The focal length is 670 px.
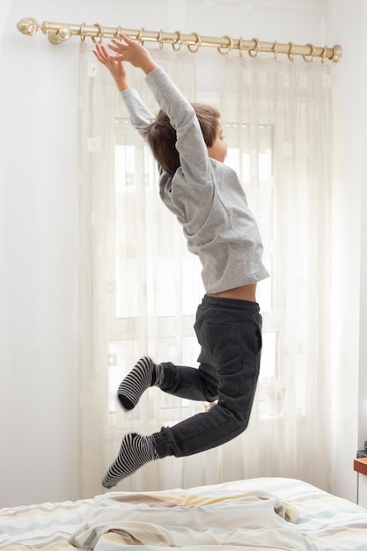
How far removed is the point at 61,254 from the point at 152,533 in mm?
1639

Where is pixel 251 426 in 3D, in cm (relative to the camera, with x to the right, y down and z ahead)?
(35, 78, 348)

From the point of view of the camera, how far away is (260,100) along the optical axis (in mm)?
3500

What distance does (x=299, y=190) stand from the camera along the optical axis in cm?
358

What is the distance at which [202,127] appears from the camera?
2.16 metres

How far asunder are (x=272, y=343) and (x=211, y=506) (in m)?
1.54

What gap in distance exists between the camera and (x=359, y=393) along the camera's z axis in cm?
348

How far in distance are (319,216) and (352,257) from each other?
28 cm

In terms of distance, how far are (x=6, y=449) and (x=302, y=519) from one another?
5.14ft

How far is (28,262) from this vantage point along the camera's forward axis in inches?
127

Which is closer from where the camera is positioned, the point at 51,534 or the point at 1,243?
the point at 51,534

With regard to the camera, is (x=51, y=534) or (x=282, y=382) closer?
(x=51, y=534)

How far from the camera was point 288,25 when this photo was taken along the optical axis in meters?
3.61

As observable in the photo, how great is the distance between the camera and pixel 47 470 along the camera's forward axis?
128 inches

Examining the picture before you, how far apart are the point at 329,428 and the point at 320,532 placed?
1567 mm

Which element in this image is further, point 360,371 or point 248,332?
point 360,371

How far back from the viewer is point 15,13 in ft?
10.3

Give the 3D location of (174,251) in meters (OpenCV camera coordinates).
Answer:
(-0.04, -0.12, 3.38)

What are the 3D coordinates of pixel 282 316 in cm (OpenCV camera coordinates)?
(52, 22, 355)

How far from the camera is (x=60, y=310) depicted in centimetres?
327

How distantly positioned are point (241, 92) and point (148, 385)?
6.11 feet
